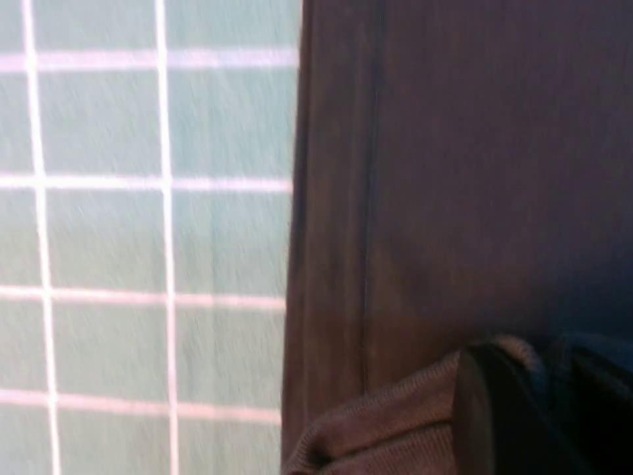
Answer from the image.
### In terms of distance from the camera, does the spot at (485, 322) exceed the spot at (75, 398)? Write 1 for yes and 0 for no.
0

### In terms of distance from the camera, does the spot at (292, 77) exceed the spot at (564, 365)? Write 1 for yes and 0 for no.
1

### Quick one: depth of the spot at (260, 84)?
approximately 19.6 centimetres

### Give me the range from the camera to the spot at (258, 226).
approximately 20.2 centimetres

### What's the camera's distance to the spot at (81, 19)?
approximately 20.1 centimetres

